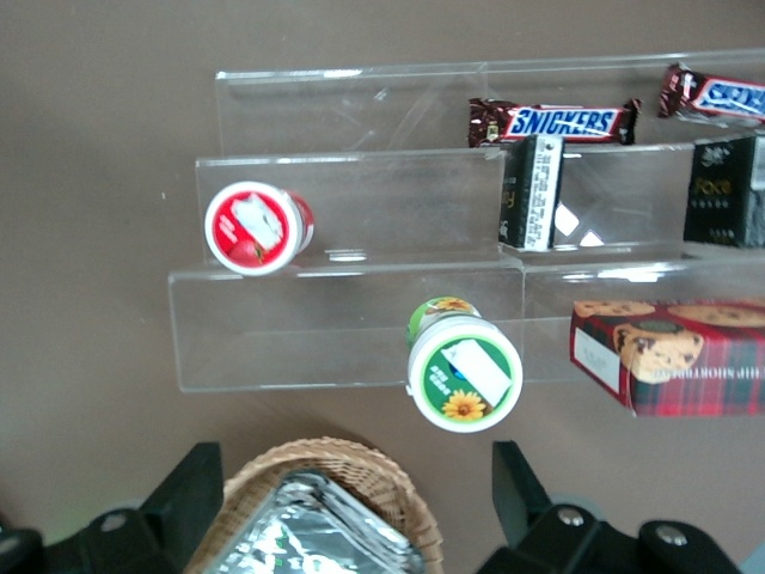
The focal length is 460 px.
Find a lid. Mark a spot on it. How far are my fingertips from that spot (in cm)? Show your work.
Where the fingertips would meet: at (359, 446), depth ≈ 15.5 cm
Lid: at (254, 227), depth ≈ 26.9 cm
Forward = object depth − fingertip depth = 26.9 − 15.5 = 11.4 cm
Right of the fingertips ≈ -6.9 cm
Down from the fingertips ≈ -8.8 cm
Distance = √(forward² + right² + down²) = √(11.4² + (-6.9)² + (-8.8)²) = 16.0 cm
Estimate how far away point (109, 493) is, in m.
0.48
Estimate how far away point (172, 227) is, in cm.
43.8
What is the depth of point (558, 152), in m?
0.29
